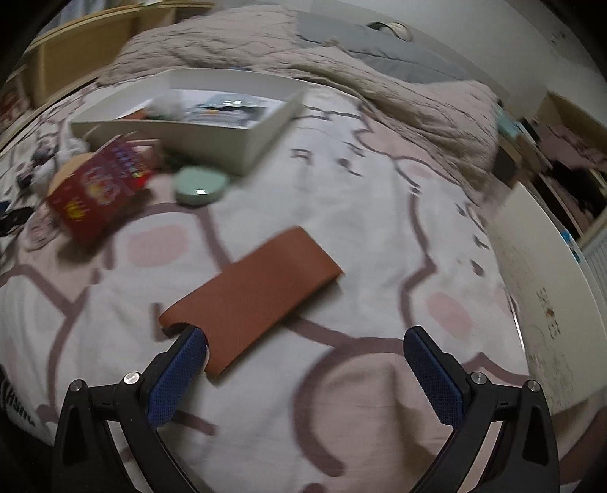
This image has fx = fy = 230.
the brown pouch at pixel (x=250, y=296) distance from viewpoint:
124 millimetres
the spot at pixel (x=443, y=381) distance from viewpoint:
66 millimetres
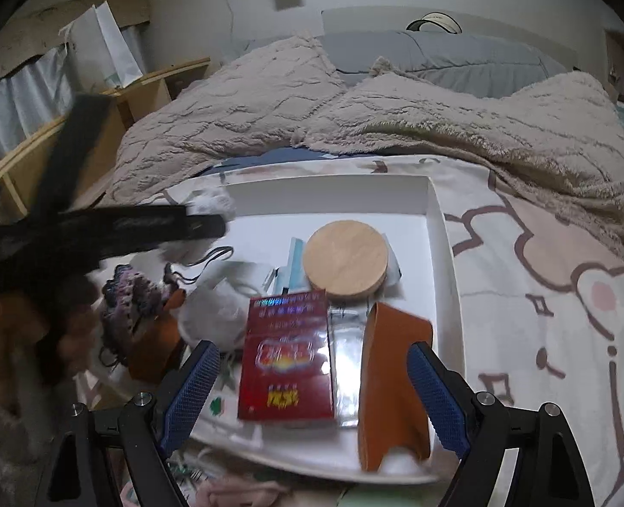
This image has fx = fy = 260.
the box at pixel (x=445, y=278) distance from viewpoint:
180 millimetres
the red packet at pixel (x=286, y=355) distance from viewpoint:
148 millimetres
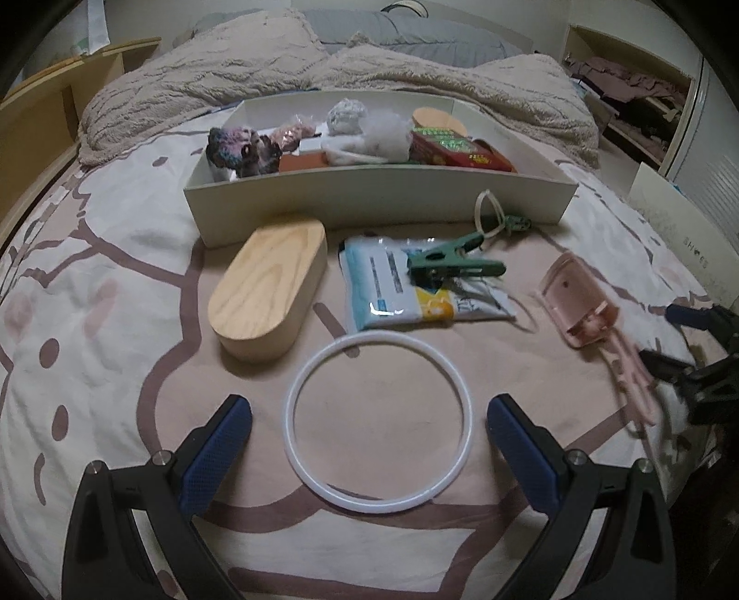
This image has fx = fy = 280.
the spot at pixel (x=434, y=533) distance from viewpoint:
84 millimetres
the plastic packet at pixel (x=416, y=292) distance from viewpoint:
146 millimetres
